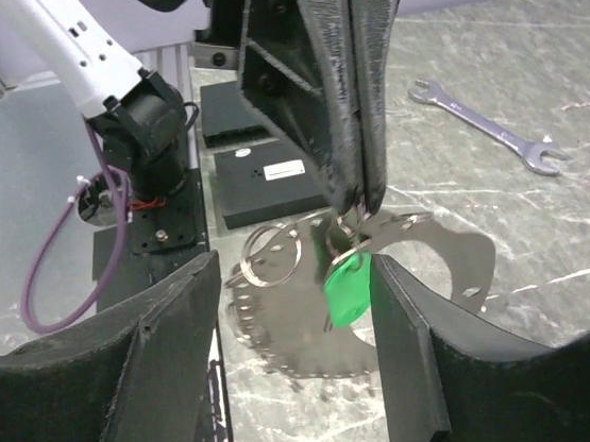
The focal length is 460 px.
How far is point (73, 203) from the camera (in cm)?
55.3
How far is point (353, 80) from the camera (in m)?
0.139
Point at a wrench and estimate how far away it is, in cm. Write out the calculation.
Pixel: (432, 96)
Edge pixels: (412, 89), (543, 157)
Size in the image = √((543 - 412)² + (157 - 89)²) = 148 px
Real size ≈ 19.2 cm
Distance from the camera = focal length · real size / size in the image = 460 · 19.2 / 148 = 59.7 cm
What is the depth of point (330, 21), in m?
0.138
